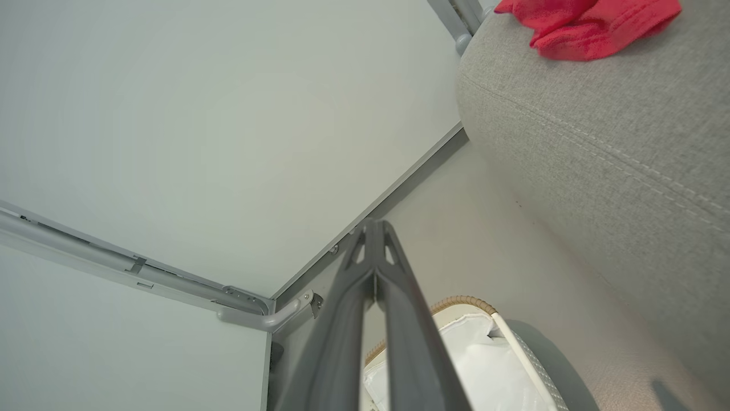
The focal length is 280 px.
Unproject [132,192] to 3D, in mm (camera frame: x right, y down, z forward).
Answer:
(-593, -89, 700)

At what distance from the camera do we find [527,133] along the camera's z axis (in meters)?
0.261

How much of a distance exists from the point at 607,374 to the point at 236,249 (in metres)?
0.892

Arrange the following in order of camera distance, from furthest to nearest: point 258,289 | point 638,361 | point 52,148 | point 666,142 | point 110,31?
1. point 258,289
2. point 52,148
3. point 110,31
4. point 638,361
5. point 666,142

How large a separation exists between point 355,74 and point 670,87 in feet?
1.863

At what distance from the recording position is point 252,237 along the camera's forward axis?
0.856 meters

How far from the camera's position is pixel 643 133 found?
167 mm

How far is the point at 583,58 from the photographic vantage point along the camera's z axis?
0.208 meters

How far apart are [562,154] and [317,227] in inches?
28.14

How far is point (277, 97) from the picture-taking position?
0.629 meters

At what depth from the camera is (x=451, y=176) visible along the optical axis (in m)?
0.759

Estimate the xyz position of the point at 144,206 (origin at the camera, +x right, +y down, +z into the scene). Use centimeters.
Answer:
(-58.6, -5.5, 73.2)

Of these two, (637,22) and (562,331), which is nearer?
(637,22)

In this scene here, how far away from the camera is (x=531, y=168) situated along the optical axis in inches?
10.83

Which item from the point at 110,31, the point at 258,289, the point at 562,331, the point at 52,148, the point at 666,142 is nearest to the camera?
the point at 666,142

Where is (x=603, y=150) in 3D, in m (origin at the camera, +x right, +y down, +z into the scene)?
(0.164, -0.054, 0.190)

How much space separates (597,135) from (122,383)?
0.876 metres

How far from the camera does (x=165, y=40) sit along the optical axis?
52.4 cm

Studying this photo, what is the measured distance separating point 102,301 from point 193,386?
0.299 metres

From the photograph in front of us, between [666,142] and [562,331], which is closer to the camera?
[666,142]

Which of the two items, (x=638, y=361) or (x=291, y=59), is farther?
(x=291, y=59)

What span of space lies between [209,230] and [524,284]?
80.6 cm

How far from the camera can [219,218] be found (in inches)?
31.35
